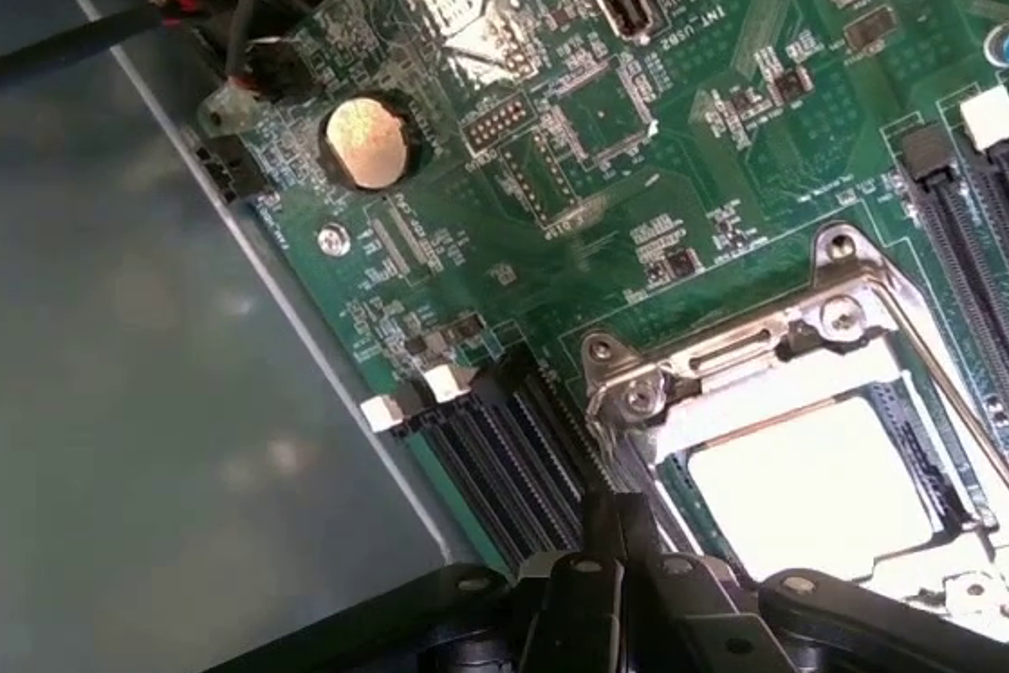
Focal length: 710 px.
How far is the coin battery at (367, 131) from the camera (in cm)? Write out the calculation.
Actual size ≈ 2.0 cm
Opposite edges: (367, 98), (367, 190)
Size in pixels = 190 - 98 = 92 px
Depth = focal length * actual size / size in pixels = 710 * 2.0 / 92 = 15.4 cm
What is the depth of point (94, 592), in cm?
11.5
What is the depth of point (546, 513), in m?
0.181
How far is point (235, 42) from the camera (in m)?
0.129
